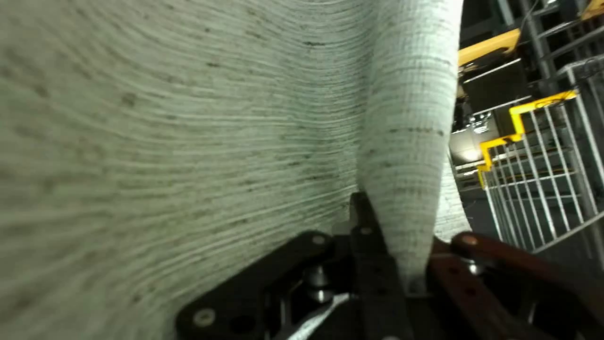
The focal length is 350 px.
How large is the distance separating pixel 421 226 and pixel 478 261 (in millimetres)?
21

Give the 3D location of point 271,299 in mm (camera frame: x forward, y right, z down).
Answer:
(97, -9, 36)

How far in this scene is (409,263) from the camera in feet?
0.38

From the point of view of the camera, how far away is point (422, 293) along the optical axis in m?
0.10

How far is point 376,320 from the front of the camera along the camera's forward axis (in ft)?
0.25

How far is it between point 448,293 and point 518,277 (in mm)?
32

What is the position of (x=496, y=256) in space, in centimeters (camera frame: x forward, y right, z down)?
(11.0, 6.1, 2.7)

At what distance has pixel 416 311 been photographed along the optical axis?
90 mm

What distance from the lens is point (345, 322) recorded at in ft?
0.28

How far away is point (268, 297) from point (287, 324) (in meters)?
0.02

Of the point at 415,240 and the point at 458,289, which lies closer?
the point at 458,289

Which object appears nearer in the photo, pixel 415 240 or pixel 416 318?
pixel 416 318

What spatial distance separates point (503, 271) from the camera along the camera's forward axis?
10.8cm

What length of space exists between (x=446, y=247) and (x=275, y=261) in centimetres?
5.9

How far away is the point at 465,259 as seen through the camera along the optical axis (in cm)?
11.5

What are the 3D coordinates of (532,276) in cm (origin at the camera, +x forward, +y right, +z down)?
(10.1, 6.7, 3.1)

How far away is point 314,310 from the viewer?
119 millimetres

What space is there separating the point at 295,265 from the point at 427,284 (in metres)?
0.04

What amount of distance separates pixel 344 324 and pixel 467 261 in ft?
0.17

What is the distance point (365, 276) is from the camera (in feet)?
0.31
